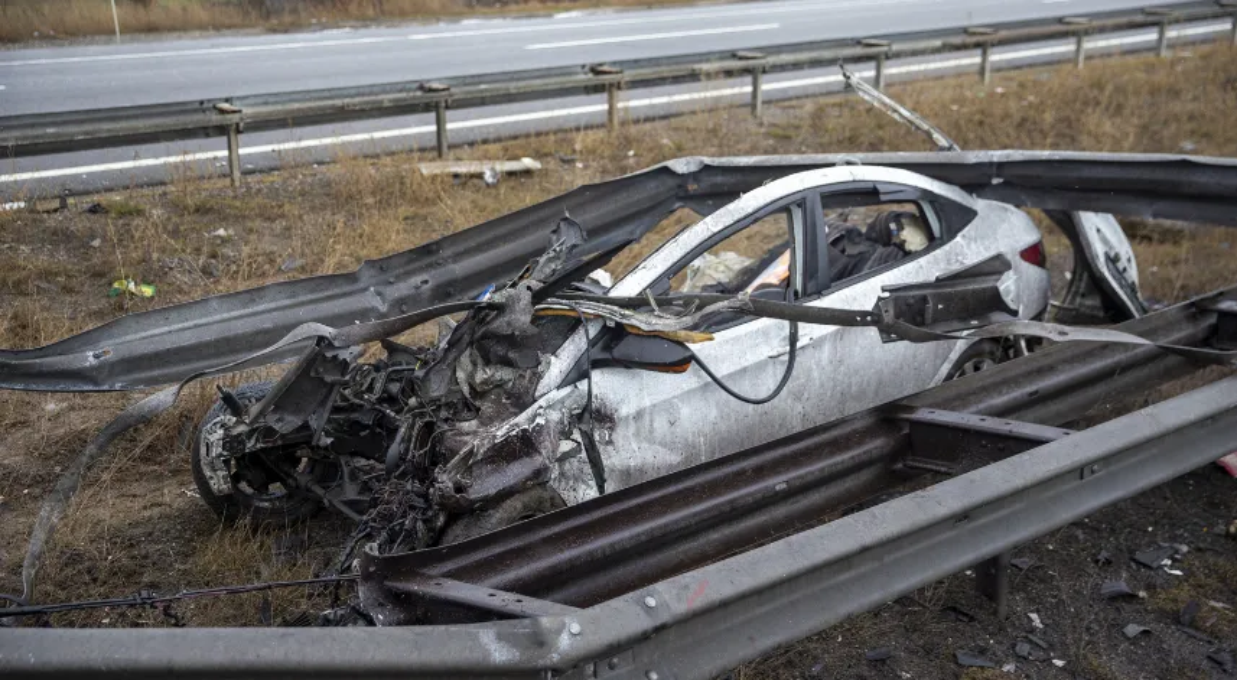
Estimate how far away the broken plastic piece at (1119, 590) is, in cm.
563.3
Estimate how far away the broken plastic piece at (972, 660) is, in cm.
507.2
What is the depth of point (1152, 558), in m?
5.953
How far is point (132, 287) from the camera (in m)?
8.883
